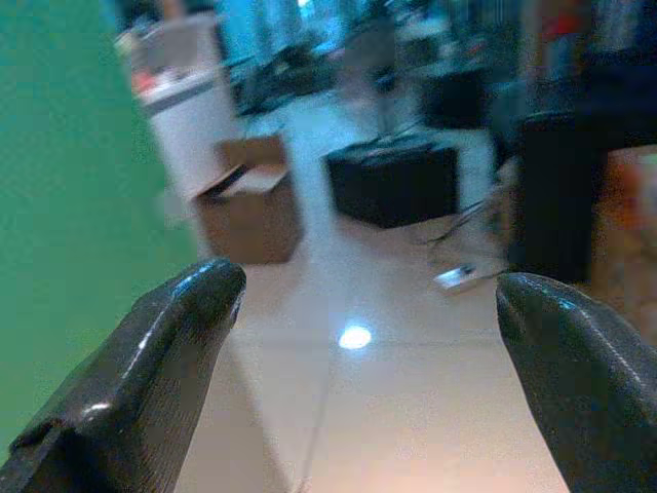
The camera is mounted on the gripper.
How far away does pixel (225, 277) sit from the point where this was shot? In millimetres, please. 92
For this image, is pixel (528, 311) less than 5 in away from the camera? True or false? true
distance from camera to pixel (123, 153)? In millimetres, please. 389
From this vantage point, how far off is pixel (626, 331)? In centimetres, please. 6.9
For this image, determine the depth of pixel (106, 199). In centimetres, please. 36.9
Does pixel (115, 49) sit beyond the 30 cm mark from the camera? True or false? true
